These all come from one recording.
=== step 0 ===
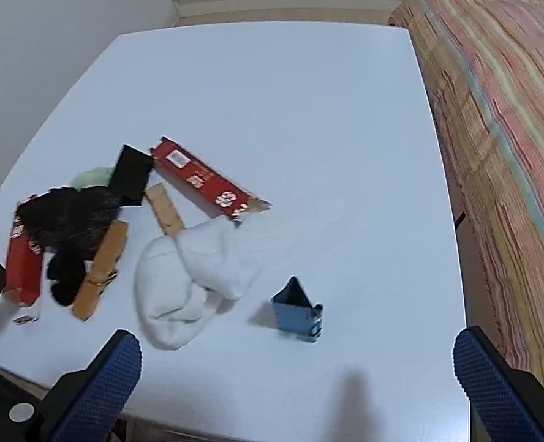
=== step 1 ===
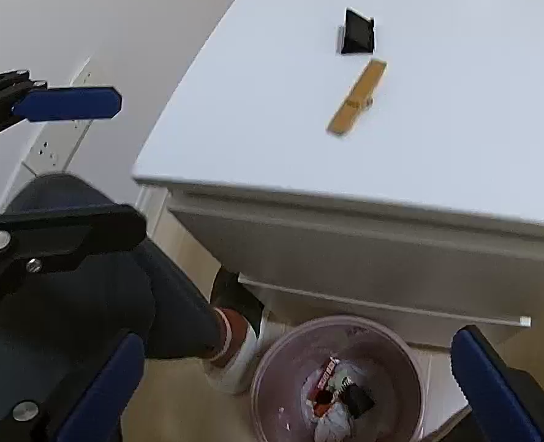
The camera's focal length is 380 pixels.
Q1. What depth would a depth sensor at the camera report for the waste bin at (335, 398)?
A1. 22.0 inches.

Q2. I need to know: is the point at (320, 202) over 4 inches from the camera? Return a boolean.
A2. True

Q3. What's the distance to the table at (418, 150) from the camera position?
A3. 8.0 inches.

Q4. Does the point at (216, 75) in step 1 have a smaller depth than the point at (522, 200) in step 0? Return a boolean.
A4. True

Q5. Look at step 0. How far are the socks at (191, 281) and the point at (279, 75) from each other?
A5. 8.3 inches.

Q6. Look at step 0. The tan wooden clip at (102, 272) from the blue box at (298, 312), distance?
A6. 4.4 inches.

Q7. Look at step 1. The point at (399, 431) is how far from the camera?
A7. 17.2 inches.

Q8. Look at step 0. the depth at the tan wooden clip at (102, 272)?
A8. 7.6 inches.

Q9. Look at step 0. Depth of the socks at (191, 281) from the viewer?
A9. 6.7 inches.

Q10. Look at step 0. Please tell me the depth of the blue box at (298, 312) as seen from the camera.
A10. 6.1 inches.

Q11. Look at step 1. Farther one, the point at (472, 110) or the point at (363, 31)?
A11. The point at (363, 31).

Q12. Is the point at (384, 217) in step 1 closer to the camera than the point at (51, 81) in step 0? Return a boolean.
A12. True

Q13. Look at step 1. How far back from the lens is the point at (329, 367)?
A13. 22.6 inches.

